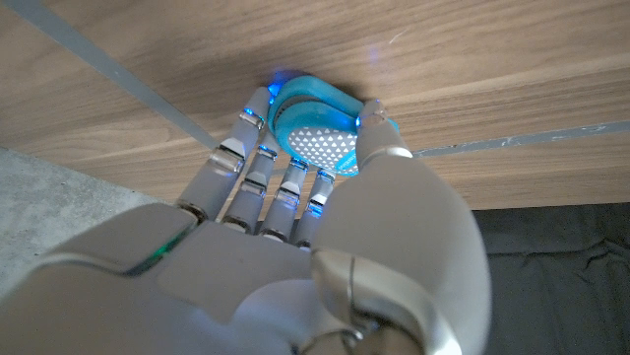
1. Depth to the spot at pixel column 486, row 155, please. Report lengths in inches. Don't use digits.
nine inches
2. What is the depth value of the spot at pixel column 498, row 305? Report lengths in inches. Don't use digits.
eighteen inches
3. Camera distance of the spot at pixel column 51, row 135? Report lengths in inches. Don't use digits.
eight inches
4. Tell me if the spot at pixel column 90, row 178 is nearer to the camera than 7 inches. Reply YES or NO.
NO
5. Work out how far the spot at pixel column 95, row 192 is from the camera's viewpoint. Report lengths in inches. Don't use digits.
twelve inches
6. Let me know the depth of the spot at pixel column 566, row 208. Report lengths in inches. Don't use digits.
seventeen inches
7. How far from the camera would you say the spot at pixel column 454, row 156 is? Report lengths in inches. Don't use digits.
nine inches
